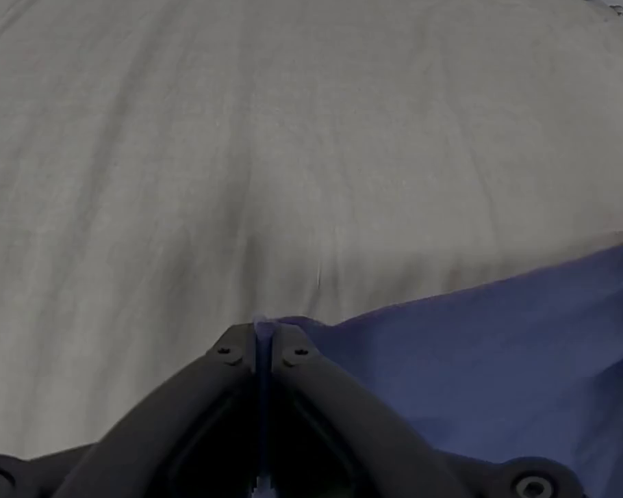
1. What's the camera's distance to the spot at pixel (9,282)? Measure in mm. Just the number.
200
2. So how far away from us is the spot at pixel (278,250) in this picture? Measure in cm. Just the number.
24.8
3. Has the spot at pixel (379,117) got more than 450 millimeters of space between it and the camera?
no
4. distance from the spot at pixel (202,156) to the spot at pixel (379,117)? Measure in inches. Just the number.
6.2
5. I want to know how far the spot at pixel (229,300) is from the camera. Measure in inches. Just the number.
9.0
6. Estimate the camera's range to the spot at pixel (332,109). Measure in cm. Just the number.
31.7
